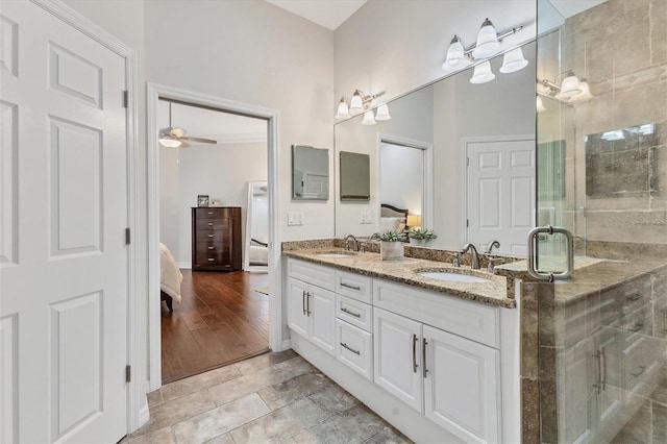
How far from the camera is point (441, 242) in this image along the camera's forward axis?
6.84 ft

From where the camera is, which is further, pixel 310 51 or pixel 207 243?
pixel 207 243

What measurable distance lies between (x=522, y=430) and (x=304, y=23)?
3.26m

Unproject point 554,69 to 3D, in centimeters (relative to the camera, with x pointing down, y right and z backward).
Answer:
(-72, 104, -139)

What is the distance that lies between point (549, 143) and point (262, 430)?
2050 millimetres

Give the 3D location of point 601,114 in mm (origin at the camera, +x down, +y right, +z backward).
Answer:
(-495, 1231, -1356)

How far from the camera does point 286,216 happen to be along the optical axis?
2643 mm

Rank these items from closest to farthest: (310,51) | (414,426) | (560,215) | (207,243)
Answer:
1. (560,215)
2. (414,426)
3. (310,51)
4. (207,243)

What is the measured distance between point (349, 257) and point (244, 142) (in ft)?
15.4

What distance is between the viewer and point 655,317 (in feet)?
4.09

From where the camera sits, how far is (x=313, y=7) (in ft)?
8.59

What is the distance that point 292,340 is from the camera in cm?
261

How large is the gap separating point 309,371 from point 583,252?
188 centimetres

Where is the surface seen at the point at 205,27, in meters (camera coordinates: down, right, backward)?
(-1.47, -0.96, -2.23)

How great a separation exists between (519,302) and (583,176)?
0.74 m

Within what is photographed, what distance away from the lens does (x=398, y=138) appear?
2.43 metres

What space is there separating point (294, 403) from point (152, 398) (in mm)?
924

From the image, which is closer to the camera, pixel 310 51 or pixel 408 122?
pixel 408 122

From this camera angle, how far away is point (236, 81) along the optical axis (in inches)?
93.4

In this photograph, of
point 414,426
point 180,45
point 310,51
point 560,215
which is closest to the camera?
point 560,215

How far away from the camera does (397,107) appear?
93.8 inches

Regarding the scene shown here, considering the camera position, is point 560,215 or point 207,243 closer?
point 560,215

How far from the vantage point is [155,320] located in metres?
1.97
